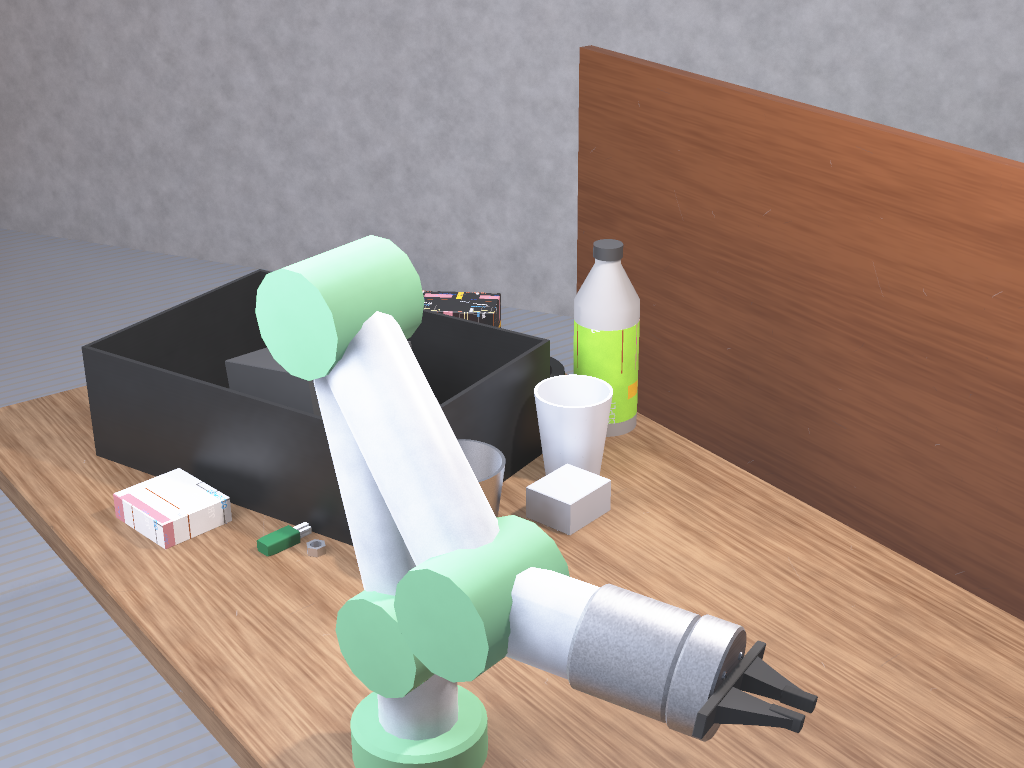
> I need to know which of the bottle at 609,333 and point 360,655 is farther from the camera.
the bottle at 609,333
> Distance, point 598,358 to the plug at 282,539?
approx. 1.2 feet
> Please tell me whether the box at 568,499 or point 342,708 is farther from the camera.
the box at 568,499
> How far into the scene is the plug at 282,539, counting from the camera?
approx. 4.5 feet
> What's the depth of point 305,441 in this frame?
approx. 4.4 feet
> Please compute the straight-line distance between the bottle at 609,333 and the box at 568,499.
approx. 0.7 feet
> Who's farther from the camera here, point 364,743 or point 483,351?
point 483,351
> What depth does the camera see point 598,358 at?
approx. 5.0 feet
